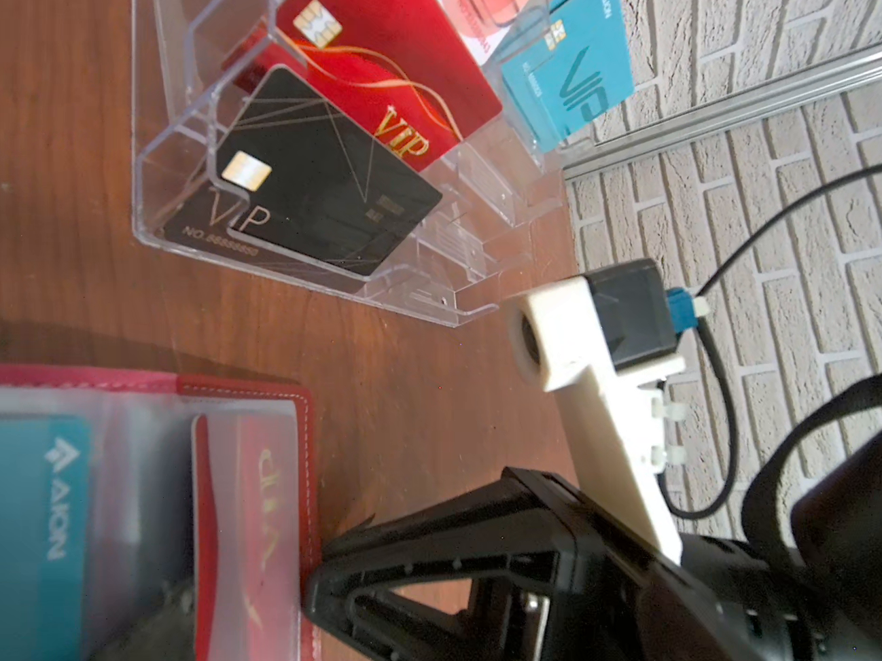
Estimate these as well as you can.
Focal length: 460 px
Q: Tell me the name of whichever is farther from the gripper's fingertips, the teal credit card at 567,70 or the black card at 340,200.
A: The teal credit card
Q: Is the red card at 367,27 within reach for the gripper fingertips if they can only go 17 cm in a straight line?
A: Yes
